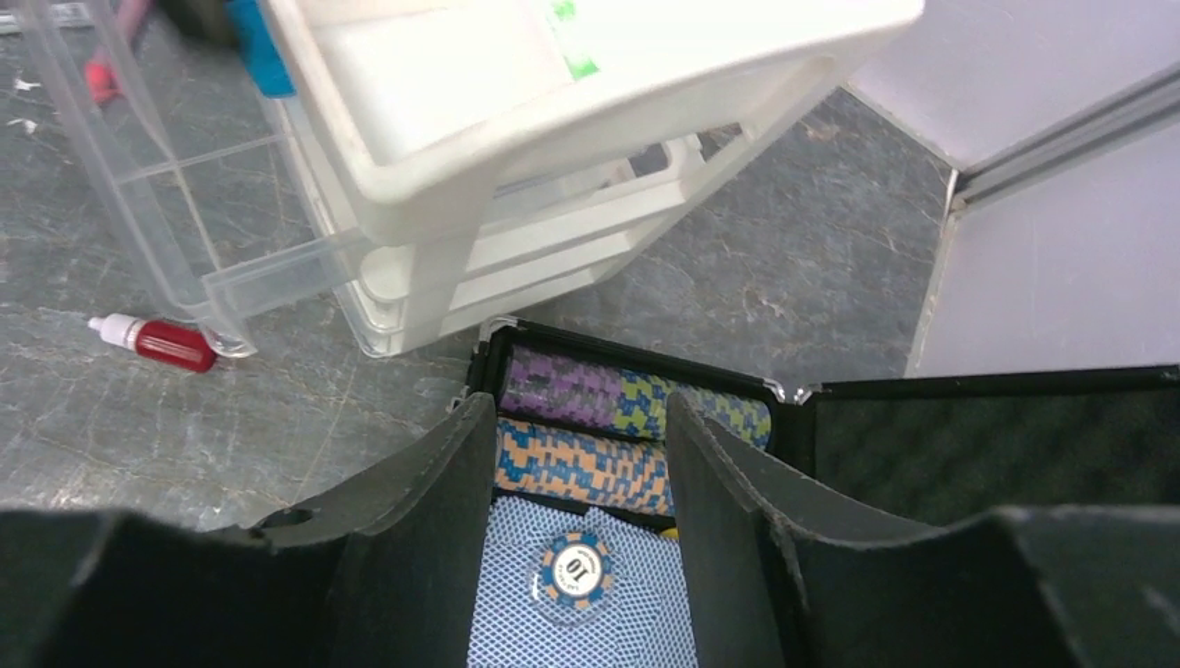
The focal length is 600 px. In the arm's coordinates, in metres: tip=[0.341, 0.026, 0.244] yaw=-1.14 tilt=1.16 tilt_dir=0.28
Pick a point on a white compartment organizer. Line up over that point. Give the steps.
White compartment organizer: at (484, 131)
Going straight down, the gripper lands at: (462, 452)
Gap right in the picture ≈ -0.028 m, ignoring height (the point only appears right of the landing spot because of the viewpoint)
Gap up in the picture ≈ 0.064 m
Picture right, in the arm's axes = (cos(yaw), sin(yaw)) = (cos(-1.14), sin(-1.14)) = (0.418, -0.909)
Picture up, in the arm's axes = (-sin(yaw), cos(yaw)) = (0.909, 0.418)
Move = gap right × picture right + gap up × picture up = -0.028 × (0.418, -0.909) + 0.064 × (0.909, 0.418) = (0.046, 0.052) m
Target = tip + move = (0.341, 0.026) + (0.046, 0.052) = (0.387, 0.078) m
Distance to move = √(0.046² + 0.052²) = 0.069 m
Lined up already (within 0.02 m)? 0.069 ≥ 0.02, so no
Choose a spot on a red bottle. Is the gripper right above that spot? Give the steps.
Red bottle: at (170, 344)
Going straight down, the gripper lands at: (462, 452)
Gap right in the picture ≈ -0.157 m
Gap up in the picture ≈ 0.052 m
Picture right, in the arm's axes = (cos(yaw), sin(yaw)) = (cos(-1.14), sin(-1.14)) = (0.418, -0.909)
Picture up, in the arm's axes = (-sin(yaw), cos(yaw)) = (0.909, 0.418)
Move = gap right × picture right + gap up × picture up = -0.157 × (0.418, -0.909) + 0.052 × (0.909, 0.418) = (-0.018, 0.164) m
Target = tip + move = (0.341, 0.026) + (-0.018, 0.164) = (0.323, 0.190) m
Distance to move = √((-0.018)² + 0.164²) = 0.165 m
Lined up (within 0.02 m)? 0.165 ≥ 0.02, so no
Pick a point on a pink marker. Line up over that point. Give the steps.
Pink marker: at (109, 84)
Going straight down, the gripper lands at: (462, 452)
Gap right in the picture ≈ -0.212 m
Gap up in the picture ≈ 0.204 m
Picture right, in the arm's axes = (cos(yaw), sin(yaw)) = (cos(-1.14), sin(-1.14)) = (0.418, -0.909)
Picture up, in the arm's axes = (-sin(yaw), cos(yaw)) = (0.909, 0.418)
Move = gap right × picture right + gap up × picture up = -0.212 × (0.418, -0.909) + 0.204 × (0.909, 0.418) = (0.097, 0.278) m
Target = tip + move = (0.341, 0.026) + (0.097, 0.278) = (0.438, 0.304) m
Distance to move = √(0.097² + 0.278²) = 0.294 m
Lined up already (within 0.02 m)? 0.294 ≥ 0.02, so no
